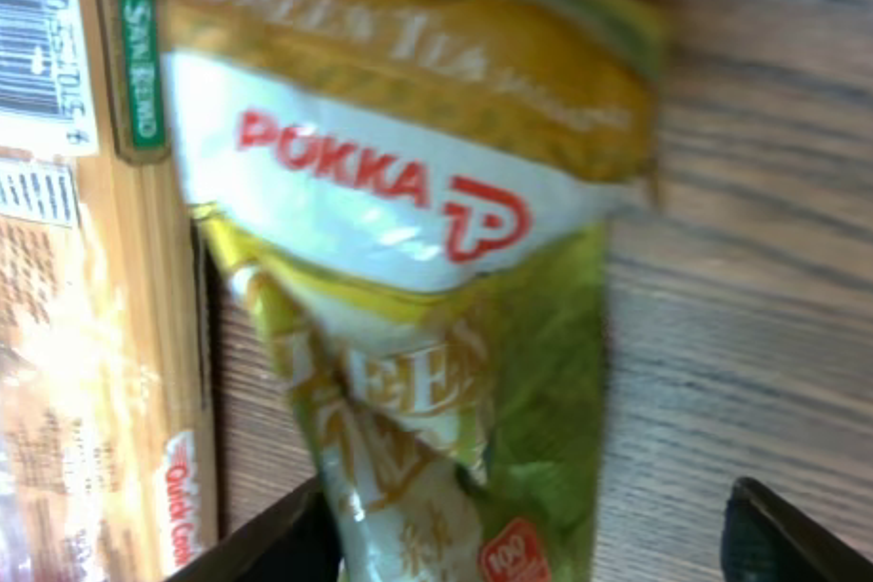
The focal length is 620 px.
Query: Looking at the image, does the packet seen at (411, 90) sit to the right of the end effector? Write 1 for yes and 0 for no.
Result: 0
